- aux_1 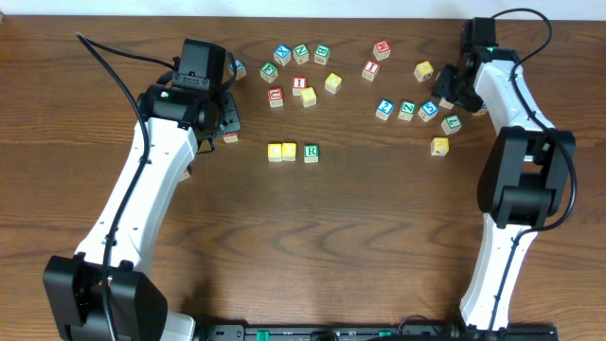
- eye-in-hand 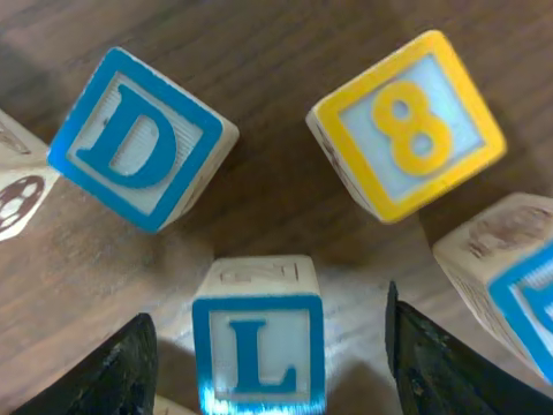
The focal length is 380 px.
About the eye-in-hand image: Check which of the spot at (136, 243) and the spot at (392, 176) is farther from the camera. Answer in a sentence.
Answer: That would be the spot at (136, 243).
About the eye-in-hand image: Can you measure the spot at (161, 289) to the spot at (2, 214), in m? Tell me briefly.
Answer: approx 0.05 meters
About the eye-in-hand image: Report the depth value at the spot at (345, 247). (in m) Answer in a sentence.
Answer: Its depth is about 0.12 meters.
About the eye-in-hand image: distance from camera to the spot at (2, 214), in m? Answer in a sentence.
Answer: It's about 0.10 meters away.
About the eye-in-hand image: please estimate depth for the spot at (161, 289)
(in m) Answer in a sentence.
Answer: I'd say 0.12 meters.
